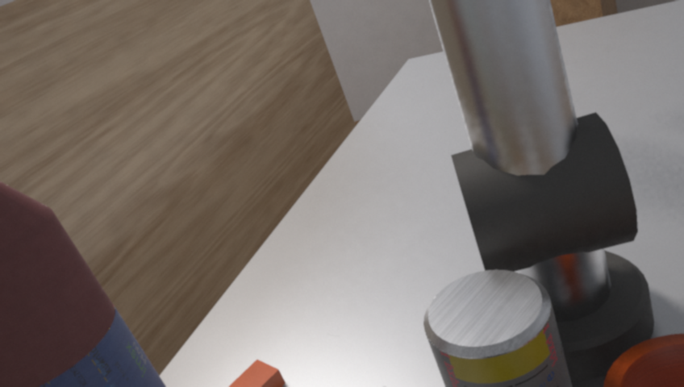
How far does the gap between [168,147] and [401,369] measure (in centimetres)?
51.9

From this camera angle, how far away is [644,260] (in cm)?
50.9

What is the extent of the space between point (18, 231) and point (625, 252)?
456mm

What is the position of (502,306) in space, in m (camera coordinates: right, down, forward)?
(0.091, 0.064, 0.355)

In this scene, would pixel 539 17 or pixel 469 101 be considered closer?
pixel 539 17

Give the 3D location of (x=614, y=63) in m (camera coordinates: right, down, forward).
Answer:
(0.379, -0.182, 0.869)

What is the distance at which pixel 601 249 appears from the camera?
426 millimetres

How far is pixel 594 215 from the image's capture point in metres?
0.38

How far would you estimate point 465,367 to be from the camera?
341 mm

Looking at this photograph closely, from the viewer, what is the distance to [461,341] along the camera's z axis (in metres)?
0.34

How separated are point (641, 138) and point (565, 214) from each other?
354mm

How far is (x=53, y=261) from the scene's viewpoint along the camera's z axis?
36.3 centimetres

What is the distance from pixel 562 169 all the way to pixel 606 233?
50mm

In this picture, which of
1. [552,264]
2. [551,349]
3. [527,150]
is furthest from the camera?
[552,264]

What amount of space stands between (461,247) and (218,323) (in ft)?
0.85

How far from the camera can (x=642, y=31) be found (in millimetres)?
936

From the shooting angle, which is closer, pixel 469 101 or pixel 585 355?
pixel 469 101

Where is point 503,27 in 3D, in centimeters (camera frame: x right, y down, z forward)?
(9.2, -9.5, 35.6)

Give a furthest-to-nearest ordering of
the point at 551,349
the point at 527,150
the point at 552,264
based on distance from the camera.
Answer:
the point at 552,264, the point at 527,150, the point at 551,349

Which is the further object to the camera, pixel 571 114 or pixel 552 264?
pixel 552 264

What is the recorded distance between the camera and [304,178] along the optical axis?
1171mm

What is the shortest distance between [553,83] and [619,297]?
0.544 ft

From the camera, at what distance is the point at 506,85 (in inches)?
14.49
